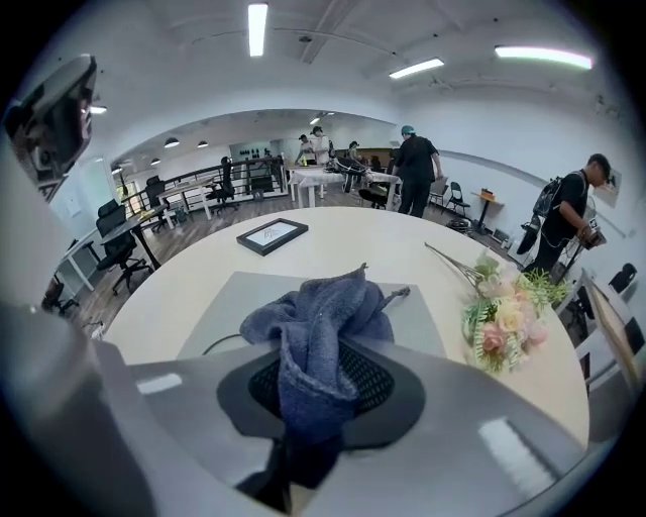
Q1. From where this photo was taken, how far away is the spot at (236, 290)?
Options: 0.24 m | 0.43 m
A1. 0.24 m

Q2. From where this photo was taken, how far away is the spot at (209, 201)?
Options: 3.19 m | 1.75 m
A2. 3.19 m

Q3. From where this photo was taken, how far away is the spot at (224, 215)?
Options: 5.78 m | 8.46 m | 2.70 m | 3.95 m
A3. 2.70 m

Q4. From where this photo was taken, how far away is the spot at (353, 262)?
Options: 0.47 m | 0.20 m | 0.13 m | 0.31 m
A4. 0.31 m

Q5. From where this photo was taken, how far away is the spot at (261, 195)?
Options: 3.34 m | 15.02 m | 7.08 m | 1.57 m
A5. 3.34 m

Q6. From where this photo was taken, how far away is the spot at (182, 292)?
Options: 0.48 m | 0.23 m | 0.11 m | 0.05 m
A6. 0.23 m

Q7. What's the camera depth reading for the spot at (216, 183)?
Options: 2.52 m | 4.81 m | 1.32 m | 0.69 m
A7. 2.52 m

